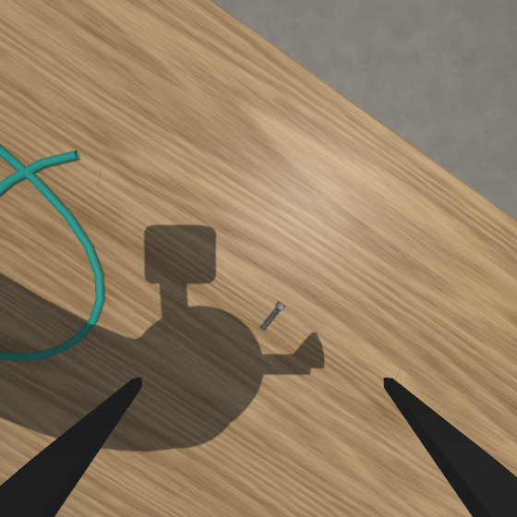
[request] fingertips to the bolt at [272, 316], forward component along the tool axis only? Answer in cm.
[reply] 9.6 cm forward.
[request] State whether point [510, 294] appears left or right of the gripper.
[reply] Pretty sure it's right.
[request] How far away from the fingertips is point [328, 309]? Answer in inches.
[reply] 4.4 in away.
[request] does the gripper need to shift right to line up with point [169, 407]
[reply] no
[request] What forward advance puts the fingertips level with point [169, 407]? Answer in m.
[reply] Around 0.099 m to go.
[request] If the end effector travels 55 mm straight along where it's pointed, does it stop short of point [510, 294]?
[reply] yes
